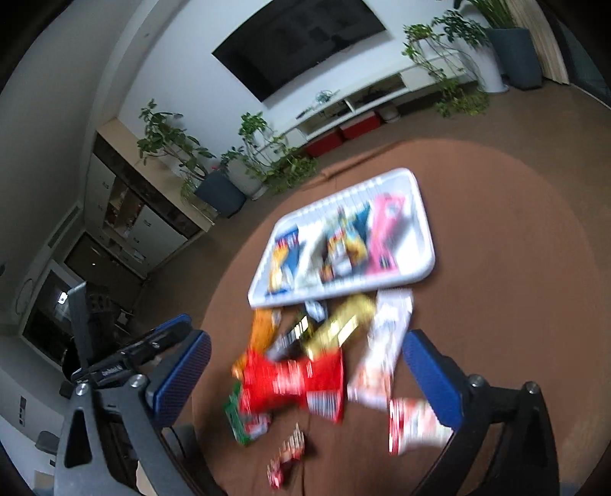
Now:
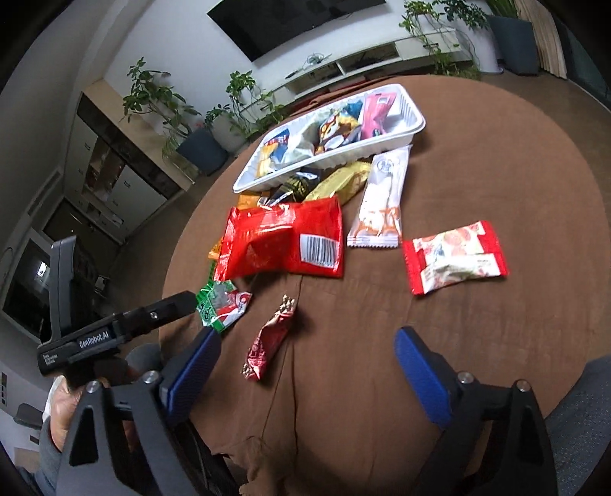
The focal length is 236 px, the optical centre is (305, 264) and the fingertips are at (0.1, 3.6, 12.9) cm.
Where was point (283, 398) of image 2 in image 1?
out of view
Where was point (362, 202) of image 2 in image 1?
[364, 353]
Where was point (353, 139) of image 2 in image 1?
[361, 265]
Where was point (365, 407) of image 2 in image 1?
out of view
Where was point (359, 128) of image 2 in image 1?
[367, 254]
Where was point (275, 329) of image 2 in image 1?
[289, 461]
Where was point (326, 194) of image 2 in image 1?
[332, 341]
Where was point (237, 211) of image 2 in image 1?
[253, 355]
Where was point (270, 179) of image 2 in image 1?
[281, 303]
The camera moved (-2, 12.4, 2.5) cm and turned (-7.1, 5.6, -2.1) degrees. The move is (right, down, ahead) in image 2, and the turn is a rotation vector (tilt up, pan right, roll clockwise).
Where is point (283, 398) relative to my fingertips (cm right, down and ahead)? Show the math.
Same point in image 1: out of view, so can't triangulate
Depth ≈ 15.9 cm
Right of the camera ≈ -1.6 cm
Down from the camera ≈ 10.4 cm
From the fingertips = (right, down, depth) - fingertips = (-1.6, 10.4, 15.9) - (0.1, 3.6, 12.9) = (-1.7, 6.8, 3.0) cm
Between the fingers? no
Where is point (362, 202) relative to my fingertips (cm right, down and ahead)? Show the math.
Same point in image 1: (364, 353)
Lens distortion: too large to triangulate
Depth ≈ 20.0 cm
Right of the camera ≈ 5.1 cm
Down from the camera ≈ -5.5 cm
From the fingertips = (right, down, depth) - fingertips = (5.1, -5.5, 20.0) - (0.1, 3.6, 12.9) = (5.0, -9.1, 7.1) cm
Between the fingers? no
